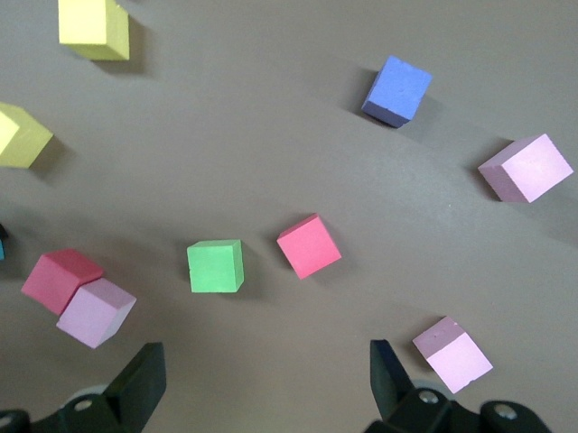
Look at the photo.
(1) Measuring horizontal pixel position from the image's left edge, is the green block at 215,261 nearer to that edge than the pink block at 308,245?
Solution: yes
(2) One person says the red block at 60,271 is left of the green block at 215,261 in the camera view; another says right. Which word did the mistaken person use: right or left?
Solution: right
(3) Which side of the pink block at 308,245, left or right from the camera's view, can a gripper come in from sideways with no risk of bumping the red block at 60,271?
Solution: right
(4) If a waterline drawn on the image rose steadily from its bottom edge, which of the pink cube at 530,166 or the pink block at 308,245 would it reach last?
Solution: the pink cube
